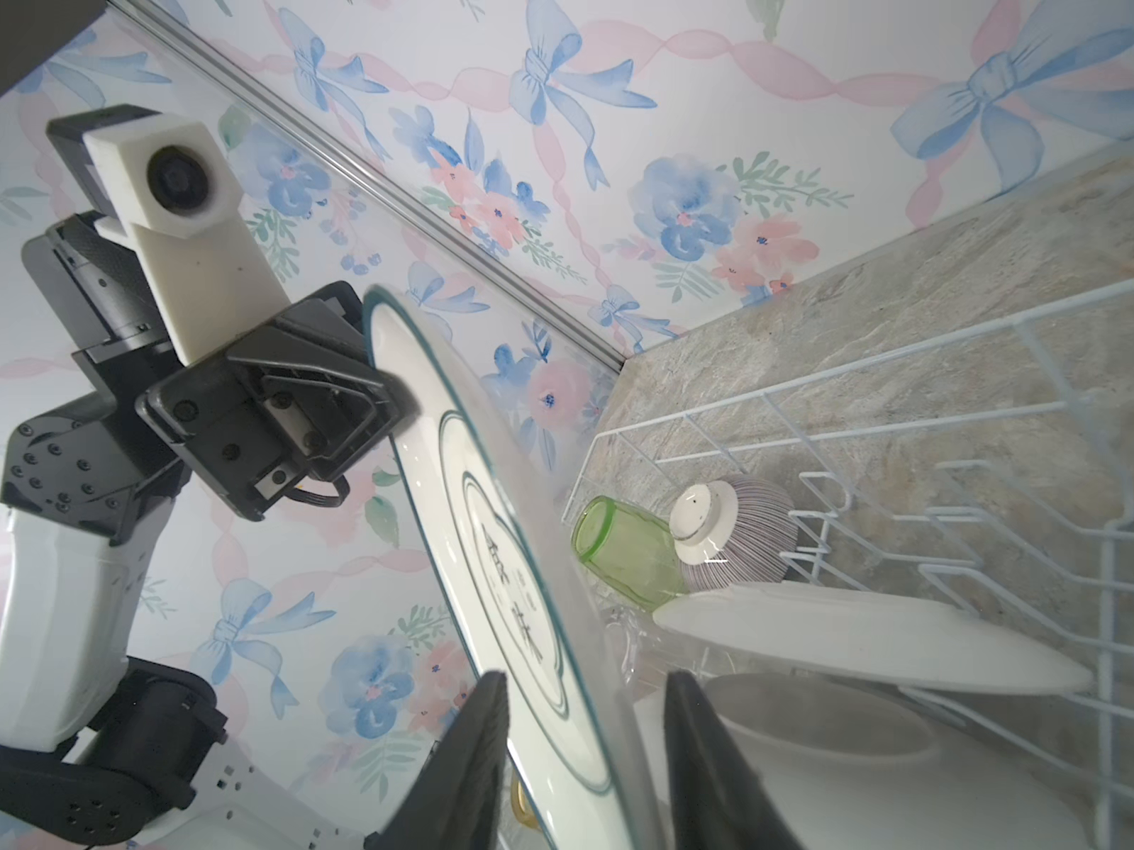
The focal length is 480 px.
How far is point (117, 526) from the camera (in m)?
0.264
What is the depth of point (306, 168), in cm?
79.4
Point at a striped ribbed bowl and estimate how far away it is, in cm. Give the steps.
Position in the image: (732, 527)
Edges: (674, 538), (793, 523)
Size in pixels = sqrt((793 - 674)^2 + (538 - 523)^2) = 120 px
True size: about 8.9 cm
Depth = focal length * true size / size in pixels = 480 * 8.9 / 120 = 35.6 cm
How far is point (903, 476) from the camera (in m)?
0.339
